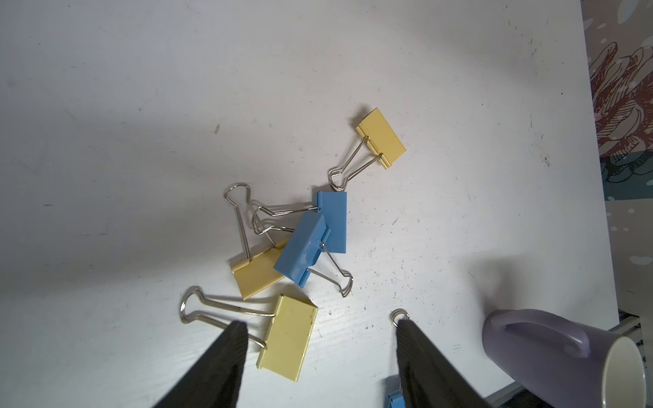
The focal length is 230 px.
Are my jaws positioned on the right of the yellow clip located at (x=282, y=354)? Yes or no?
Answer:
yes
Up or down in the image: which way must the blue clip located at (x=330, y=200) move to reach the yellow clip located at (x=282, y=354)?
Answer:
down
